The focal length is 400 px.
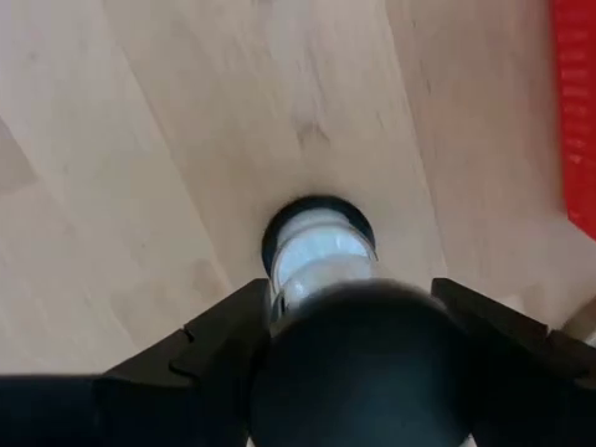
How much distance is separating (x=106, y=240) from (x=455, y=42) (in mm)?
160

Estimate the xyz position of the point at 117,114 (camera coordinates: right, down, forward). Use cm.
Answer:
(-6.5, -3.9, 14.7)

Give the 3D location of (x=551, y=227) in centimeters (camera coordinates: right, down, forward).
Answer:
(12.7, 0.2, 19.7)

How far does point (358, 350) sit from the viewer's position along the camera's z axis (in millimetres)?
78

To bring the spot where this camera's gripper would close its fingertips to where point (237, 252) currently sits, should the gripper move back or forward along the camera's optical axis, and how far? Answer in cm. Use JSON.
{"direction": "forward", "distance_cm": 6.2}

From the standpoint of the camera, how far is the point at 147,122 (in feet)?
0.491

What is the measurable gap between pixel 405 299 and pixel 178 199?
0.109 meters

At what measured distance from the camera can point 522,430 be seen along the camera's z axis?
0.067 meters

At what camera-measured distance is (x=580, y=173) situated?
17.5 centimetres

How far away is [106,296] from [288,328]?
116 mm

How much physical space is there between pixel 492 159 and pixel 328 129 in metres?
0.078

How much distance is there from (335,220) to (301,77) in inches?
2.22

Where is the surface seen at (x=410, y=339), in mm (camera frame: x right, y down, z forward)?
(22, 23, 78)

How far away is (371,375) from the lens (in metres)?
0.078

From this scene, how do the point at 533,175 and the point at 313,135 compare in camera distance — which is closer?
the point at 313,135

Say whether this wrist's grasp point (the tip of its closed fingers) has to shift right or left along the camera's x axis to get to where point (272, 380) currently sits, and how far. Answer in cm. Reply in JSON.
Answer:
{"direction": "left", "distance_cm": 1.9}

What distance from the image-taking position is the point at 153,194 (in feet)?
0.516

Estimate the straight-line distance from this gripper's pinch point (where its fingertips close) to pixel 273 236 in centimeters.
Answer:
6.4

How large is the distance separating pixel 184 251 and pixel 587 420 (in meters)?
0.143

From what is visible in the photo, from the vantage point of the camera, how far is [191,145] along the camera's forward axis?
15.5 cm

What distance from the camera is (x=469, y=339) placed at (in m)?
0.081

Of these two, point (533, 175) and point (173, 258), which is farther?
point (533, 175)

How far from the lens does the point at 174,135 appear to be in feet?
0.501

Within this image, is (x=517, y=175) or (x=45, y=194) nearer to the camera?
(x=45, y=194)

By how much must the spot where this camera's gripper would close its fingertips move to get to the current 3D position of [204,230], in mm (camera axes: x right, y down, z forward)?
(-52, -17, 56)
